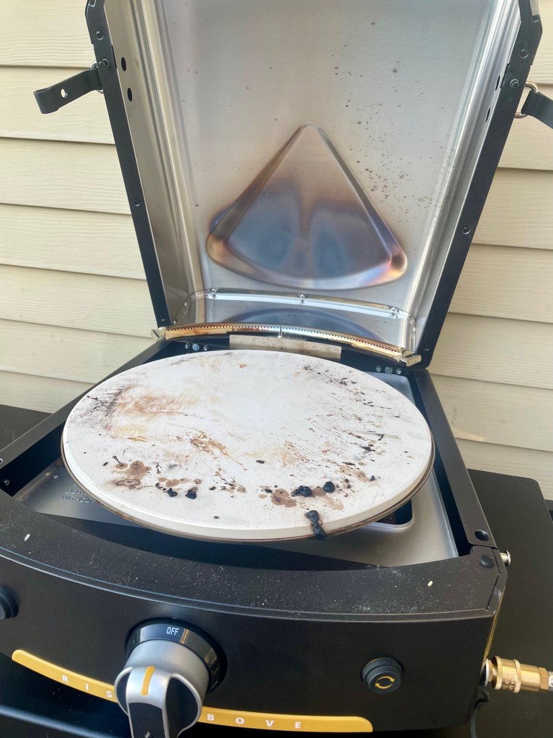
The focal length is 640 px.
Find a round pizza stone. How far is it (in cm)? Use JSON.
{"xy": [247, 447], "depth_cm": 70.2}
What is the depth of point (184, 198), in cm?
96.9
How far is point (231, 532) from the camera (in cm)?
58.6
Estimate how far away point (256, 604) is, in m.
0.544
